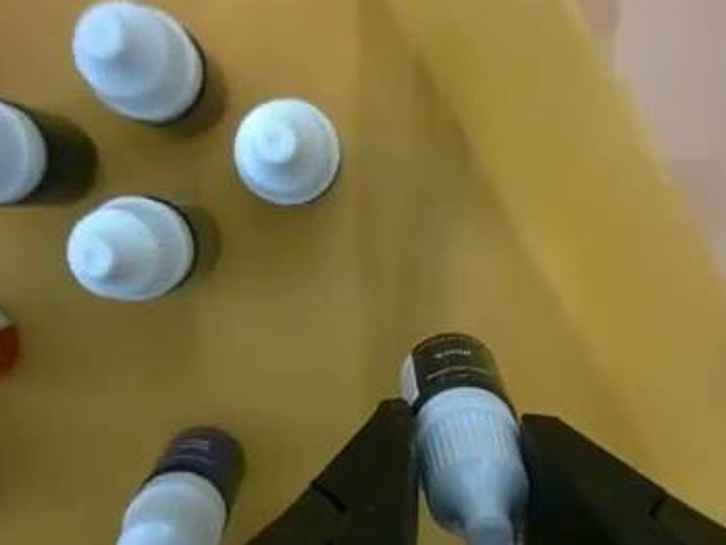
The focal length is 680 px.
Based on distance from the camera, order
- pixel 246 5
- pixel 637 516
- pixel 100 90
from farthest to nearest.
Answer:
pixel 246 5
pixel 100 90
pixel 637 516

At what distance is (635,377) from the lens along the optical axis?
0.514 ft

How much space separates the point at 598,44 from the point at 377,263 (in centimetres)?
6.9

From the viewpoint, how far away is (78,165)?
0.455ft

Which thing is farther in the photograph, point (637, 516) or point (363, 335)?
point (363, 335)

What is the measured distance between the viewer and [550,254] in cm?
15.3

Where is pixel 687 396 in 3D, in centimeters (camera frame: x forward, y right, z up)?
(15.7, 8.0, -3.0)

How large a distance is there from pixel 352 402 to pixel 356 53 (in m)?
0.078

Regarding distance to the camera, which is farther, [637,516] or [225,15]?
[225,15]

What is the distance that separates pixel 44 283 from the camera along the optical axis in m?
0.152

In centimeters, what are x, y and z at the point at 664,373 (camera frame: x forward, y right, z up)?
(15.7, 7.3, -2.4)

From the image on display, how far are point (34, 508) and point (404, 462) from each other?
0.115m

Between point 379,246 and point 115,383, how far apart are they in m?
0.067

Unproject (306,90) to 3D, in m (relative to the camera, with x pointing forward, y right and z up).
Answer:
(0.149, -0.012, 0.039)

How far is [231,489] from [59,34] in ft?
0.332

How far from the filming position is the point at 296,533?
2.48 inches

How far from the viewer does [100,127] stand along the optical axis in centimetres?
14.8

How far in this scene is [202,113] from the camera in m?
0.148

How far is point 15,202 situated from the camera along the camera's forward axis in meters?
0.126

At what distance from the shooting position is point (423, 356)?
0.121m

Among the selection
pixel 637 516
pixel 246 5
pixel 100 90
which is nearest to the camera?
pixel 637 516

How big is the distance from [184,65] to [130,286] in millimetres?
37

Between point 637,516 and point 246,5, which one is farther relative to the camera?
point 246,5
